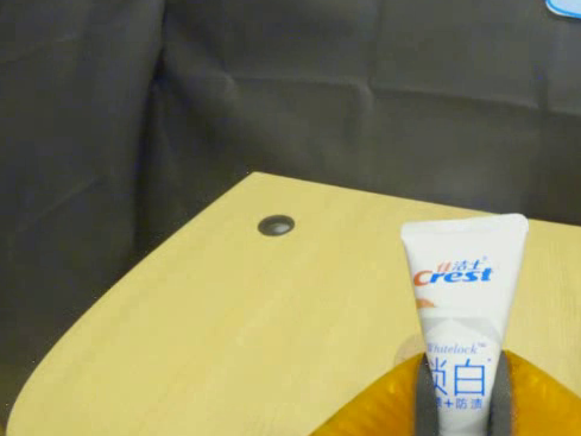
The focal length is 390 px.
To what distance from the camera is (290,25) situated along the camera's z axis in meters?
0.764

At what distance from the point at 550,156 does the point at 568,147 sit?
41mm

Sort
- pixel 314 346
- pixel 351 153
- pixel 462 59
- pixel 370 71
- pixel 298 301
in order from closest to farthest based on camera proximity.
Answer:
pixel 314 346, pixel 298 301, pixel 462 59, pixel 370 71, pixel 351 153

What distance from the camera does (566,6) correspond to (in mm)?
436

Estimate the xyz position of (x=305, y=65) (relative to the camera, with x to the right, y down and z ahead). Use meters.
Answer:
(0.011, -0.373, 0.789)

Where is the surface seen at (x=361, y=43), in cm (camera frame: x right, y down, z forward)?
(11.7, -40.0, 69.4)

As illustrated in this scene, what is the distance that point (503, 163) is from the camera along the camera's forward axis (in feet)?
2.119

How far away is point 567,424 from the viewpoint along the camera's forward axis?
0.229ft

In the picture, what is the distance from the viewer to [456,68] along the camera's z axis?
0.611 meters

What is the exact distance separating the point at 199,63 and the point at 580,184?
1000 millimetres

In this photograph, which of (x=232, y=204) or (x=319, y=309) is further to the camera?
(x=232, y=204)

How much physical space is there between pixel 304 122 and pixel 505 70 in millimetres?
461

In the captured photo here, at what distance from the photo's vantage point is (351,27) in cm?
69.1

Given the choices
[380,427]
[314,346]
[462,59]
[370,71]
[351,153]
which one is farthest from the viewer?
[351,153]

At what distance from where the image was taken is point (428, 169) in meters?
0.742

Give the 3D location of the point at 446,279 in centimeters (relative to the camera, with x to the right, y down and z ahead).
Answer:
(4.8, 2.3, 11.3)

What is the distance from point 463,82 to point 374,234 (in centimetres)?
36.5

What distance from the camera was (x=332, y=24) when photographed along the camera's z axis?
71.0 centimetres

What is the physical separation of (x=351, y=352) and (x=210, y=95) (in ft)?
2.728

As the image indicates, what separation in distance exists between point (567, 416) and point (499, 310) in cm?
4.6

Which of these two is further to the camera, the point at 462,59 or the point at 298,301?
the point at 462,59

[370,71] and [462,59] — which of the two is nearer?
[462,59]

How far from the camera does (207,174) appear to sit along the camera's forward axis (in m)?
1.136
